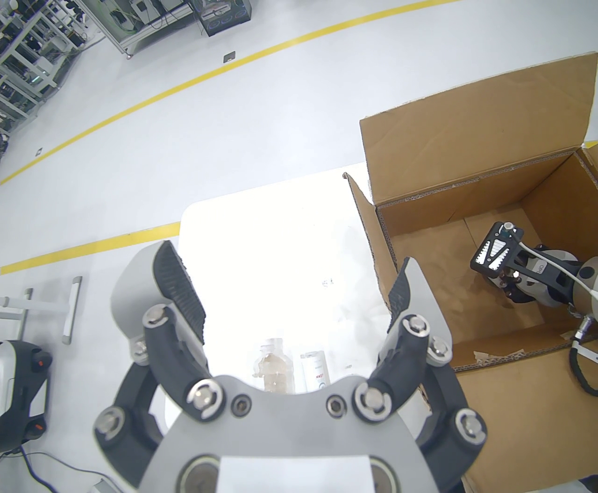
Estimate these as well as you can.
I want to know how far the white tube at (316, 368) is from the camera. 0.41 m
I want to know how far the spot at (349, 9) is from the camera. 1.65 m
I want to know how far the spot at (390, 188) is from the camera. 0.32 m
